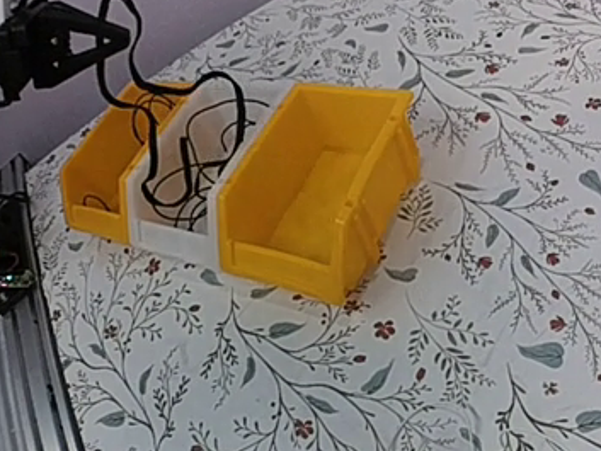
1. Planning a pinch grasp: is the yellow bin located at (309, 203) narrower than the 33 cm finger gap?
Yep.
